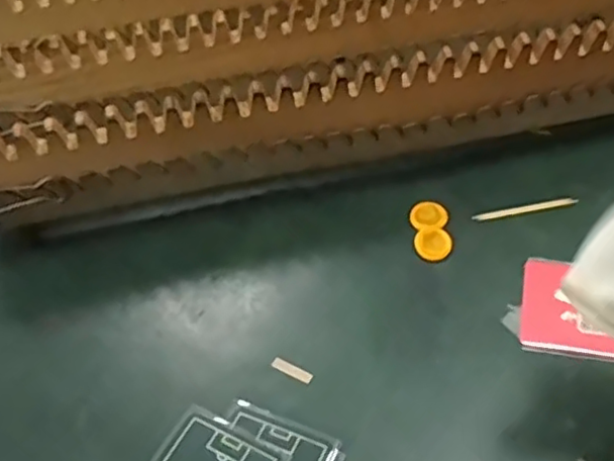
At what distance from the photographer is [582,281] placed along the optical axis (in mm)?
219

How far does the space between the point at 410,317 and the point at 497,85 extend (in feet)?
0.443

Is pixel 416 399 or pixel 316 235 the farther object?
pixel 316 235

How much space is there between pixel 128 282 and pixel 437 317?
0.168 metres

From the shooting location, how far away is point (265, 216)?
1.327ft

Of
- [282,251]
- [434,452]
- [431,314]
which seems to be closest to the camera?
[434,452]

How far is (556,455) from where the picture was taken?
30.0cm

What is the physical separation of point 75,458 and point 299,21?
0.252m

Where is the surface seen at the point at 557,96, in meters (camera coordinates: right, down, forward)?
(0.143, -0.077, 0.375)

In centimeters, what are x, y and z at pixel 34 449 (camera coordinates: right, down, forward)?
(-12.6, 10.4, 32.7)

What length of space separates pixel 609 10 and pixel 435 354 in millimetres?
240

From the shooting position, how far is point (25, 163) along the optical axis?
0.357 metres

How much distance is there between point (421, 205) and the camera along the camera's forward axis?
38.5cm

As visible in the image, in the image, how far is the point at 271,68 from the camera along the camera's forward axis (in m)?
0.402

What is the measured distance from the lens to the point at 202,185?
15.42 inches

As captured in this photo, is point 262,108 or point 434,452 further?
point 262,108

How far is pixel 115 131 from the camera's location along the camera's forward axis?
354mm

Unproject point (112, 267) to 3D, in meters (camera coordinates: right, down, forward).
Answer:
(-0.104, 0.022, 0.388)

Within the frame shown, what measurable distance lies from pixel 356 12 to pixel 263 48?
2.19 inches

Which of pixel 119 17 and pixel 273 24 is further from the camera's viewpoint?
pixel 119 17

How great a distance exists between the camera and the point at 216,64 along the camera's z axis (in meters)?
0.397

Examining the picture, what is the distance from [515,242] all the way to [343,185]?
108 mm

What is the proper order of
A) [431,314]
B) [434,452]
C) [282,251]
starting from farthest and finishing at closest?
[282,251] > [431,314] > [434,452]
